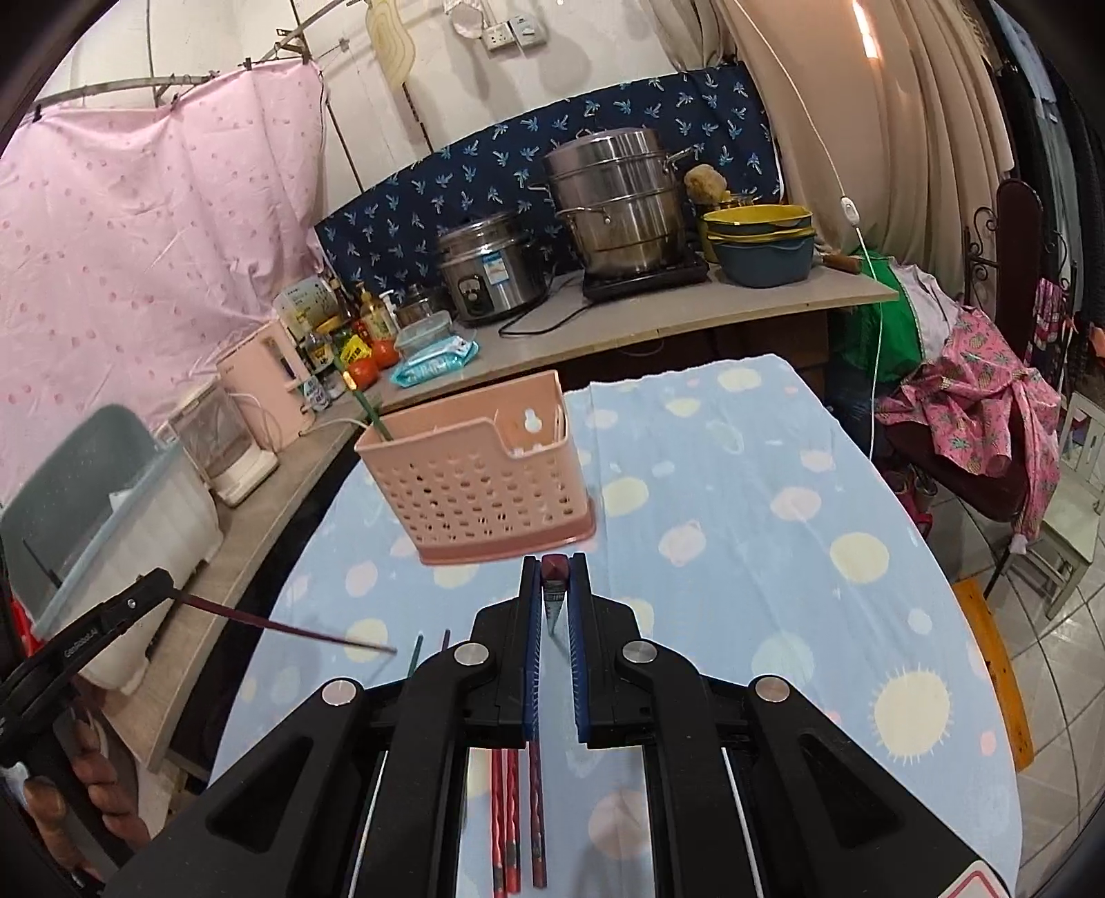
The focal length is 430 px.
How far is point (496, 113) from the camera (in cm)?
97.6
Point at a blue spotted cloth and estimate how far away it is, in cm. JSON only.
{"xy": [757, 547], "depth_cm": 32.1}
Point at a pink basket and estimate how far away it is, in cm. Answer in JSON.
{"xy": [481, 478], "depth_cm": 35.7}
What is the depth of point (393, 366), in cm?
104.4
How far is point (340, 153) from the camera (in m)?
1.042
